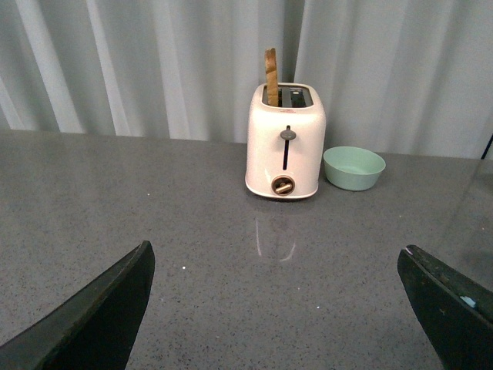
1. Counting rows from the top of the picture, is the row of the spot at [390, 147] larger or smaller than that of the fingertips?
smaller
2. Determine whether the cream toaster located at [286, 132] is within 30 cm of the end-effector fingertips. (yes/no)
no
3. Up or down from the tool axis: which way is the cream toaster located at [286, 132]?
down
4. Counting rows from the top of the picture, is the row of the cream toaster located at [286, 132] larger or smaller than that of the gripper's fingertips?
smaller
